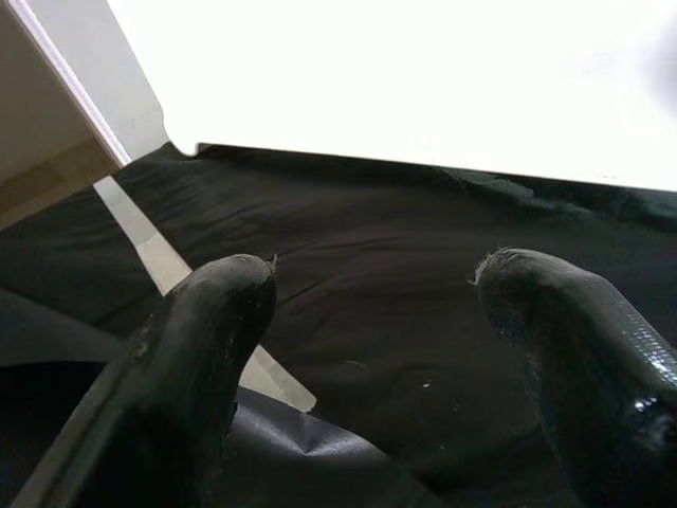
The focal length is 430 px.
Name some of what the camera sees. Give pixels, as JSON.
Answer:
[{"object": "white strip", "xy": [159, 265]}]

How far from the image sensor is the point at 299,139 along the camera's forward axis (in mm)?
384

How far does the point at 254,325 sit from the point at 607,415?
0.063m

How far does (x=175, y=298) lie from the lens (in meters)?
0.072

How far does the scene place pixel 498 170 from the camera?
28.3 centimetres

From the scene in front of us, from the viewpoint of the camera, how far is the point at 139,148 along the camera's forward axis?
0.577 meters

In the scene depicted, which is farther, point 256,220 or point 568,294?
point 256,220

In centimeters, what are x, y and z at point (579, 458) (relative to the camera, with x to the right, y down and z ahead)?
(3.8, 3.3, 6.9)

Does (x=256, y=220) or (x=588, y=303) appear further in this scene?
(x=256, y=220)

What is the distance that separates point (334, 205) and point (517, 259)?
0.939 ft

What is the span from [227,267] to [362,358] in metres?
0.159

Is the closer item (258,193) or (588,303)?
(588,303)

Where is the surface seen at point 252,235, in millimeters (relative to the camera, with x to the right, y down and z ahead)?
(-82, -16, 387)

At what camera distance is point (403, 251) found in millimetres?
293

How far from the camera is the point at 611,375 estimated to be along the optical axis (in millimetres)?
61

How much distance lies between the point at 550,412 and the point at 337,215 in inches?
11.48

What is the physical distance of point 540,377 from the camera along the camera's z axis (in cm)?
7.9

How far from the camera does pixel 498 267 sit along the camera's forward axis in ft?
0.313
